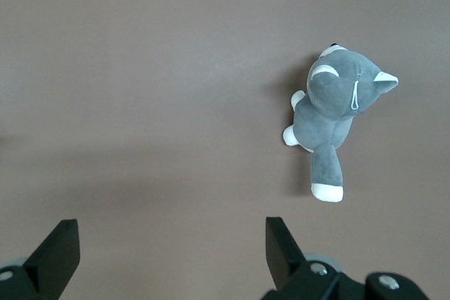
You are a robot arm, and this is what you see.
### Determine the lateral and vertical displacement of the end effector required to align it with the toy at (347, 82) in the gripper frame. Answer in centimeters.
The gripper should go 25.5 cm to the right and 6.1 cm up.

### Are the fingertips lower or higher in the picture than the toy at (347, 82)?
In the picture, the fingertips appear lower than the toy at (347, 82).

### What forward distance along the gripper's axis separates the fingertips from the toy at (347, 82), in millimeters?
338 mm more.

